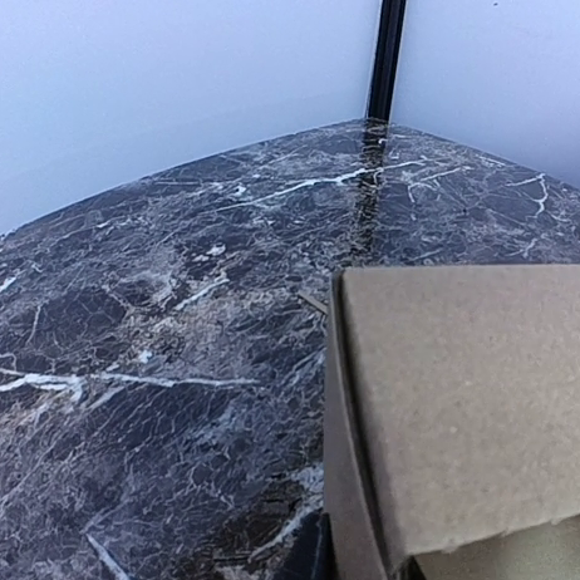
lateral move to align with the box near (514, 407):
right 24 mm
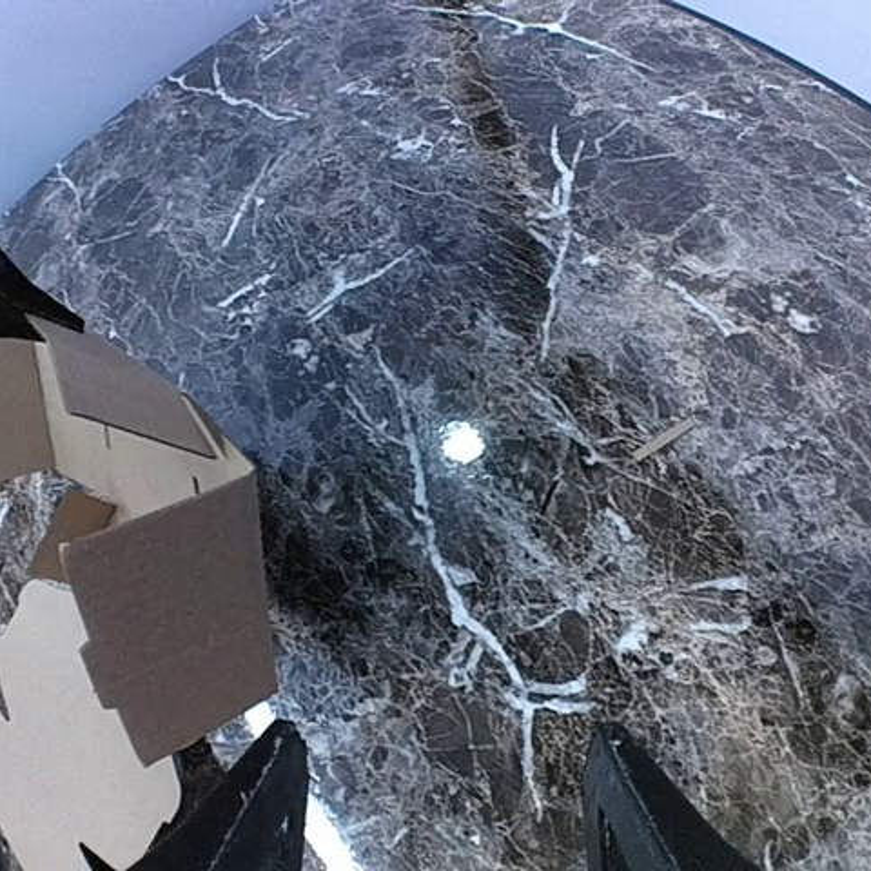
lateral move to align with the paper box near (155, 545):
left 84 mm
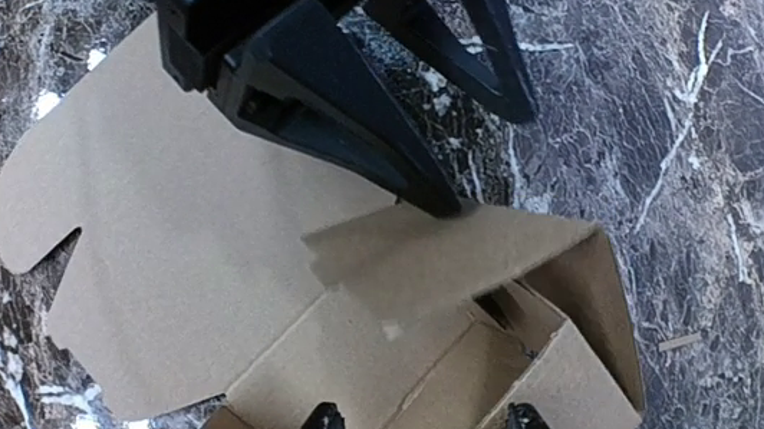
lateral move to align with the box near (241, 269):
left 80 mm
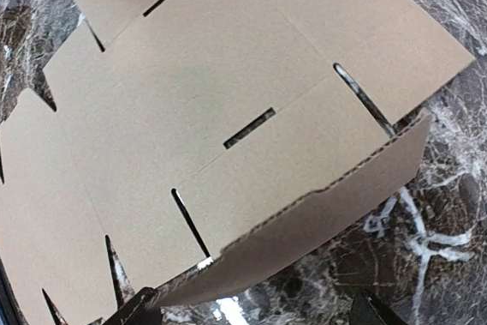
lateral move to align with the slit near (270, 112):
right 6 mm
